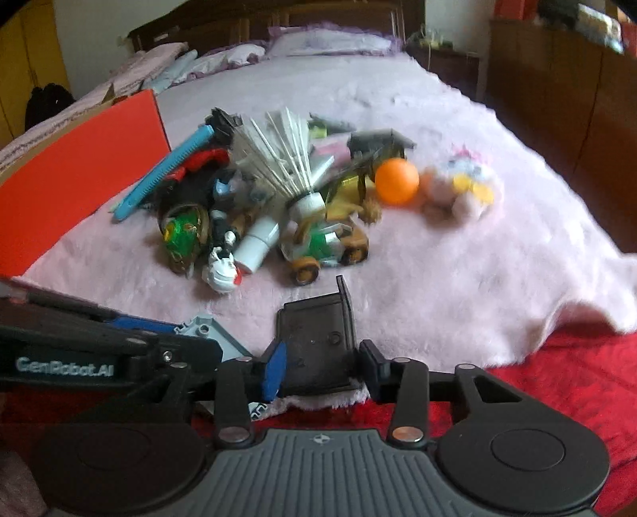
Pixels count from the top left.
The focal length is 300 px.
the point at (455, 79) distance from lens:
131.7 centimeters
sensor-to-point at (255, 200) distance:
23.9 centimeters
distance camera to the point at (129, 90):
100.9 centimeters
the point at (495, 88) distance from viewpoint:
135.4 centimeters
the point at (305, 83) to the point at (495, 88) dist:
147.7 centimeters
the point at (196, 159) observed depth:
27.5 centimeters
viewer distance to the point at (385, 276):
20.1 centimeters
